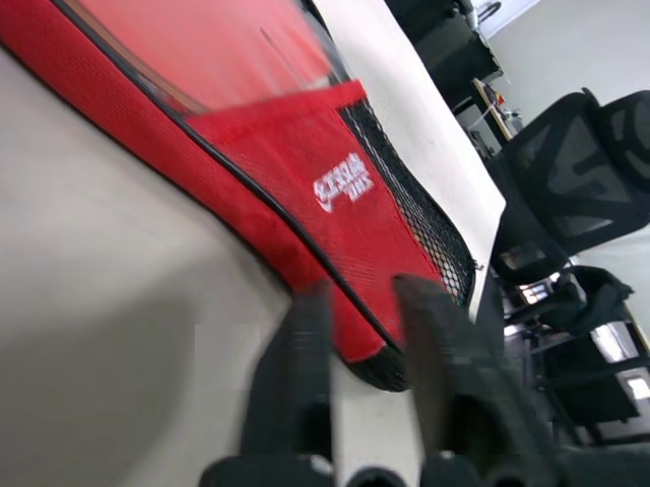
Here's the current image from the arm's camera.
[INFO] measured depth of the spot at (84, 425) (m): 0.091
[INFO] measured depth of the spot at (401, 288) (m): 0.103
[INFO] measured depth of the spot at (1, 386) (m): 0.083
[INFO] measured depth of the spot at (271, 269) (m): 0.141
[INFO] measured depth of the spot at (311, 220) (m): 0.146
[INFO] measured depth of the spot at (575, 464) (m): 0.052
